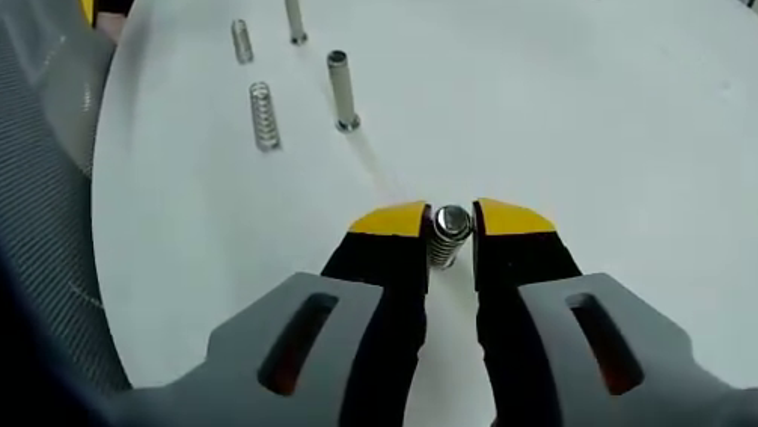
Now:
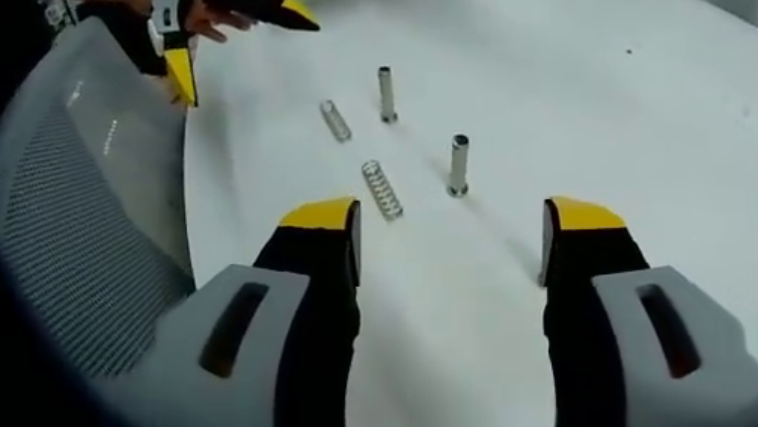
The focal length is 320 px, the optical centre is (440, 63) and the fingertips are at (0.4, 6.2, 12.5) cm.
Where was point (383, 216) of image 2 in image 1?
[258, 146]
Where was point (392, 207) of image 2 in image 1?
[270, 137]
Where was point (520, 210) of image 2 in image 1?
[419, 158]
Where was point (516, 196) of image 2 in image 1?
[417, 140]
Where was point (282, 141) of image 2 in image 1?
[191, 63]
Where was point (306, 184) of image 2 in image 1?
[201, 110]
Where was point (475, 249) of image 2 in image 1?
[351, 198]
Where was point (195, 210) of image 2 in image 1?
[101, 135]
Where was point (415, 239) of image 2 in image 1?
[288, 175]
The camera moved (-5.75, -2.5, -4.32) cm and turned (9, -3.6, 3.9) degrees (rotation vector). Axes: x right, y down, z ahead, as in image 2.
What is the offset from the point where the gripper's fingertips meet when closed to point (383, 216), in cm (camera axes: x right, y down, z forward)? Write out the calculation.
Same point in image 1: (258, 146)
Lens distortion: too large to triangulate
Depth by eye ≈ 21.6 cm
Right of the camera ≈ -4.2 cm
Down from the camera ≈ 11.4 cm
From the fingertips = (right, down, depth) - fingertips = (-4.2, 11.4, 21.6) - (0.4, 6.2, 12.5) = (-4.6, 5.2, 9.1) cm
Between the fingers? no
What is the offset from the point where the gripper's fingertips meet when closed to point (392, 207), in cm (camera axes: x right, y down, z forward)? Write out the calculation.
Same point in image 1: (270, 137)
Lens distortion: too large to triangulate
Depth by eye ≈ 22.0 cm
Right of the camera ≈ -3.6 cm
Down from the camera ≈ 10.8 cm
From the fingertips = (right, down, depth) - fingertips = (-3.6, 10.8, 22.0) - (0.4, 6.2, 12.5) = (-4.0, 4.6, 9.5) cm
Between the fingers? no
